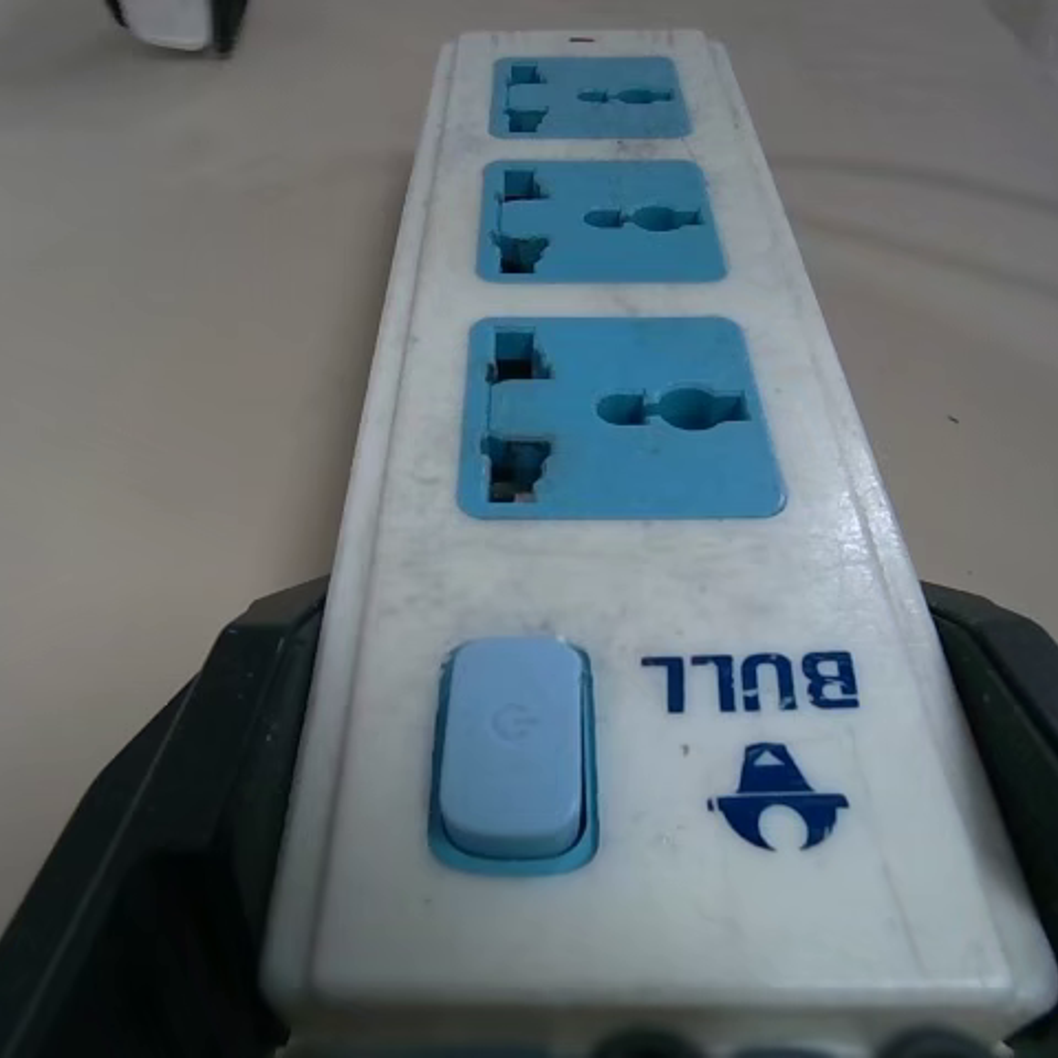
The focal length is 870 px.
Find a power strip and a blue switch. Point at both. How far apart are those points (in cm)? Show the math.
Power strip: at (640, 770), depth: about 6.8 cm
Blue switch: at (512, 759), depth: about 6.6 cm
Offset across the image: about 1.0 cm
Depth offset = 6.8 - 6.6 = 0.2 cm
Straight-line distance = sqrt(offset across the image^2 + depth offset^2) = sqrt(1.0^2 + 0.2^2) = 1.0 cm
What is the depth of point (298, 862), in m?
0.065
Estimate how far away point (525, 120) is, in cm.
14.4
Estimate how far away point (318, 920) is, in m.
0.062
